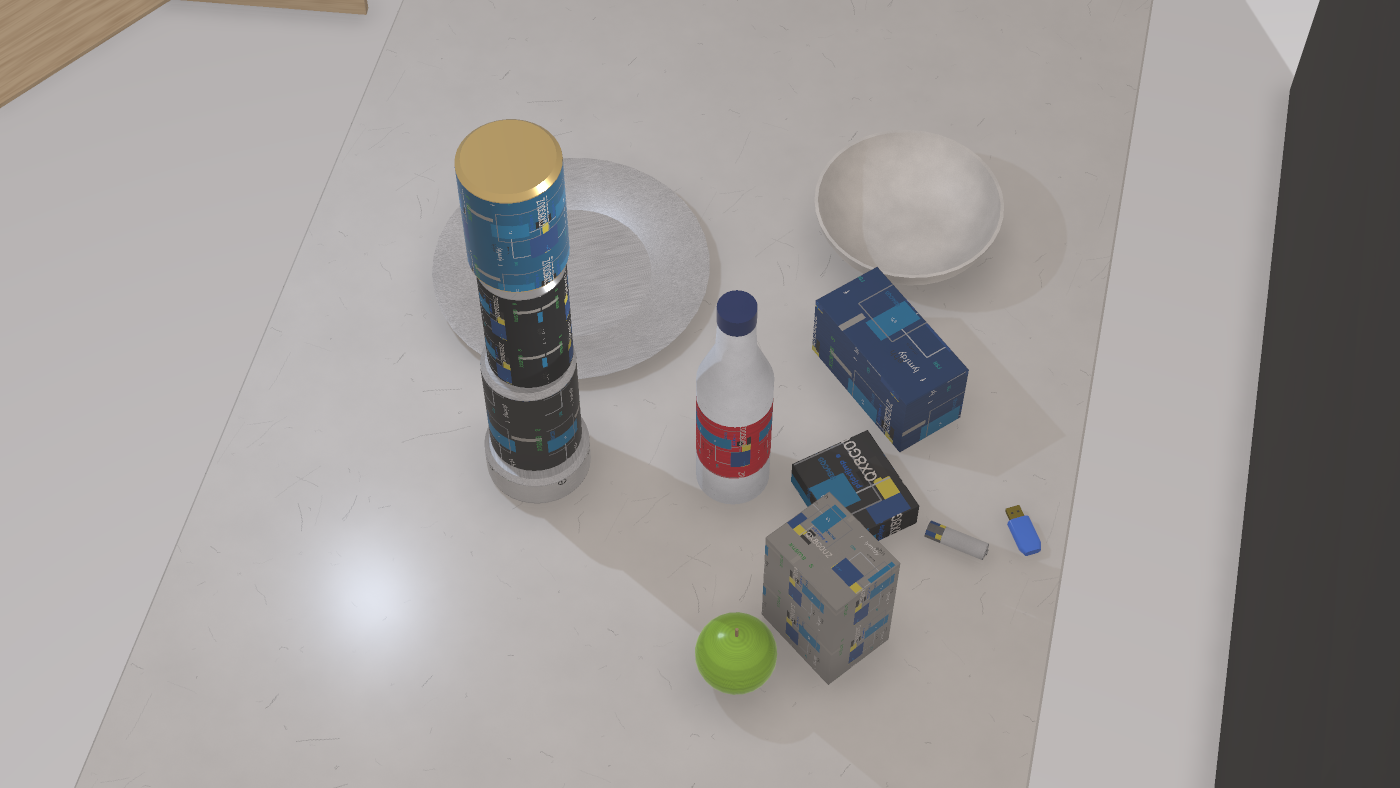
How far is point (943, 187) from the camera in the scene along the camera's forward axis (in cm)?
195.8

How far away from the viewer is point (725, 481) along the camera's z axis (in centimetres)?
176.4

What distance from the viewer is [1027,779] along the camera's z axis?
5.442ft

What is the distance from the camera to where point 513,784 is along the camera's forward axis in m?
1.655

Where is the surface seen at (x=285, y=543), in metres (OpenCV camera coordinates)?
(-0.332, 0.120, 1.771)

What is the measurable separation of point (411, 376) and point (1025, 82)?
637mm

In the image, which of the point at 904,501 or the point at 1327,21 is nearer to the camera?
the point at 904,501

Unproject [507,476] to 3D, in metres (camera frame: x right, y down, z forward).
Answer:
(-0.154, 0.066, 1.768)

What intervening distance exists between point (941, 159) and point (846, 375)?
24.3cm

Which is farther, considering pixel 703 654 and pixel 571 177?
pixel 571 177

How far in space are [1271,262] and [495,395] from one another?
1547 mm

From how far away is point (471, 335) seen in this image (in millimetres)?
1868

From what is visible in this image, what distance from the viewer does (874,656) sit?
1716mm

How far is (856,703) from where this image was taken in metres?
1.693

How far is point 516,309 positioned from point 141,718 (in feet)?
1.432

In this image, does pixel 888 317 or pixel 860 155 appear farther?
pixel 860 155

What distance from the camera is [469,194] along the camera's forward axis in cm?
149.7
